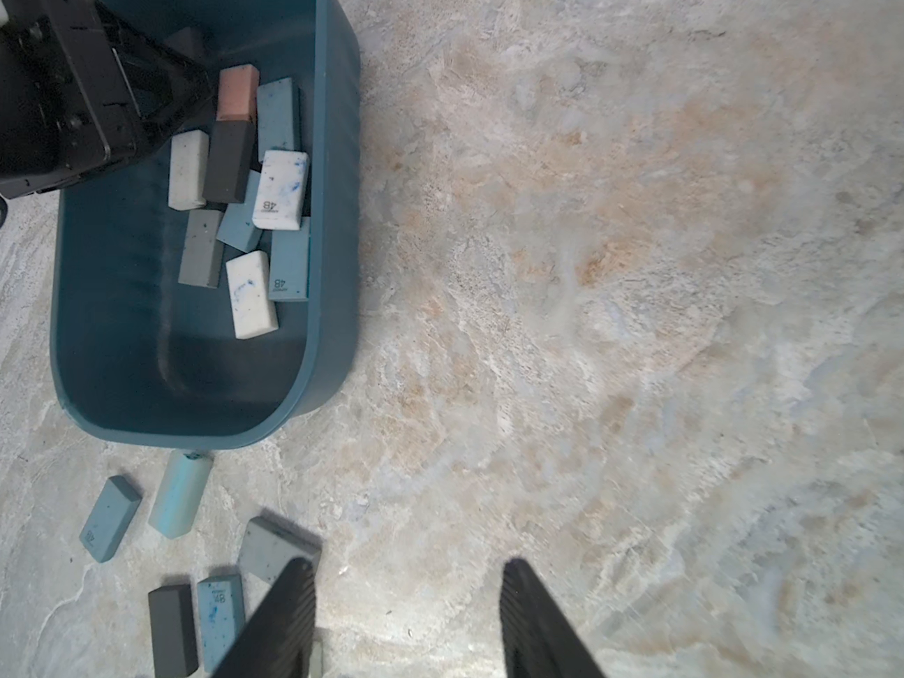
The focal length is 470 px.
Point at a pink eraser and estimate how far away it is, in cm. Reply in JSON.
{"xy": [239, 80], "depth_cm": 29.3}
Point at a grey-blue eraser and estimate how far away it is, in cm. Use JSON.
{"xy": [117, 502], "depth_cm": 29.6}
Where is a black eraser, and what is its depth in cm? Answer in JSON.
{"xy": [169, 601], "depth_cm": 27.5}
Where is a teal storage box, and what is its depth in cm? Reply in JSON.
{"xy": [159, 380], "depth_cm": 29.1}
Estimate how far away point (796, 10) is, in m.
0.208
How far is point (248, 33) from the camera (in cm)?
29.8
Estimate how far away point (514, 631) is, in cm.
8.6
